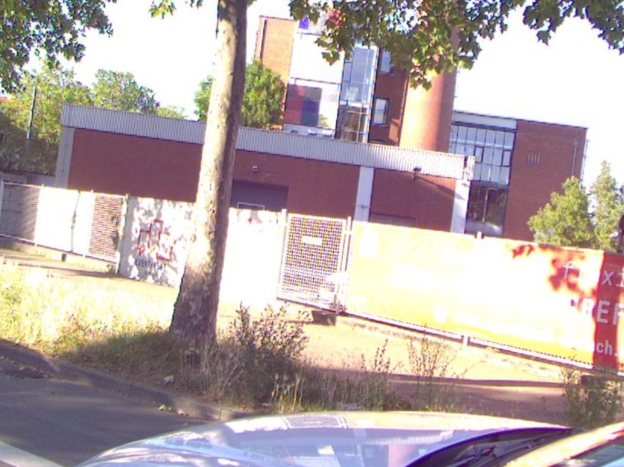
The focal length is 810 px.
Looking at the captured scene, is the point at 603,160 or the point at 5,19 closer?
the point at 5,19

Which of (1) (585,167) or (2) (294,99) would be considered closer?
(2) (294,99)

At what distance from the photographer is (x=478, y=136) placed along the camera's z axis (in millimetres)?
68894

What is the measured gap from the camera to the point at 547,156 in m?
63.6

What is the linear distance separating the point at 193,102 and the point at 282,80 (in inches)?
436

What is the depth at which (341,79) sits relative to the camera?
54.6 metres

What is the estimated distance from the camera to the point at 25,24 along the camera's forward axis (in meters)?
18.0

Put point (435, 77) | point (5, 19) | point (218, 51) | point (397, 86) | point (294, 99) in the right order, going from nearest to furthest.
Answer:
point (218, 51), point (435, 77), point (5, 19), point (294, 99), point (397, 86)

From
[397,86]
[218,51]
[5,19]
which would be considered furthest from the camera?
[397,86]

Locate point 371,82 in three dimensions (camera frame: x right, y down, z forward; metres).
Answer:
(3.98, -9.84, 55.10)

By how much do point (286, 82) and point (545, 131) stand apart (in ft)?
66.6

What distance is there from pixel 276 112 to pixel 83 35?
3497 cm

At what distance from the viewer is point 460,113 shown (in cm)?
6346

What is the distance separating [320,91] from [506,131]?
1715cm

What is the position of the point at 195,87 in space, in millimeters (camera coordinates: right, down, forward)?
(-8006, -9627, 55035)

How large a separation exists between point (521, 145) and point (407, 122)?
12.5m

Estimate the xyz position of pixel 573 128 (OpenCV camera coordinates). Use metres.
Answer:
(20.11, -7.81, 63.62)

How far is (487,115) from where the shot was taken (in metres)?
63.4

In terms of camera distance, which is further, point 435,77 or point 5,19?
point 5,19

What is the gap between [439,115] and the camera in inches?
2171

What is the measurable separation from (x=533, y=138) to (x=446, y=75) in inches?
2199

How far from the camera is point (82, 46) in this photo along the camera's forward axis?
1804 cm

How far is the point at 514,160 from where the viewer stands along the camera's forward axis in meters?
63.5
